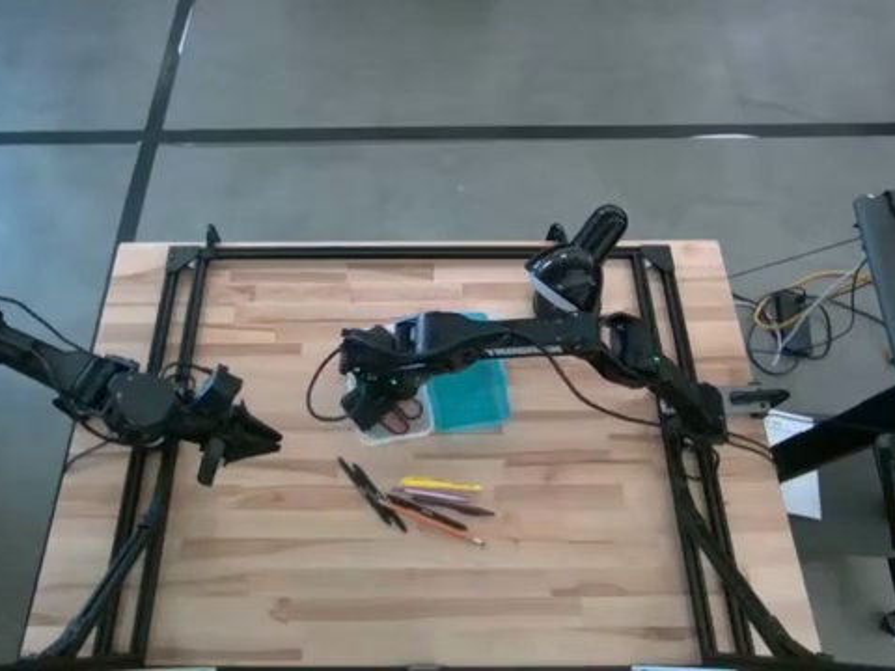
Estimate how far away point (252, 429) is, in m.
0.841
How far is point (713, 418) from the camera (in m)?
0.884
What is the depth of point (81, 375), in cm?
75.7
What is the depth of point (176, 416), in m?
0.778
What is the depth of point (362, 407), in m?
0.869
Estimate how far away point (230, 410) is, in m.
0.847
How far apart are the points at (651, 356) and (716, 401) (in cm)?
26.8
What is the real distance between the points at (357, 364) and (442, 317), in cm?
13.0
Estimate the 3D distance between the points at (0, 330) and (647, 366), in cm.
83.2
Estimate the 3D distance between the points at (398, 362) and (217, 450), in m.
0.250
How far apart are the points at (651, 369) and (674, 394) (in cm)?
13.0
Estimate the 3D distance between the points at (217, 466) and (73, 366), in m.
0.232
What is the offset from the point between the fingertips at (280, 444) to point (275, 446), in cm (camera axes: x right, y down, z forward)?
-0.4, 0.0, -1.7
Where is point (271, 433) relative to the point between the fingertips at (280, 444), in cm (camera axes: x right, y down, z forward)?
-1.3, -1.6, 0.1
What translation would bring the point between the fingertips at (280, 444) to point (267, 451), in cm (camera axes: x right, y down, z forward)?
-1.5, 0.7, -1.6
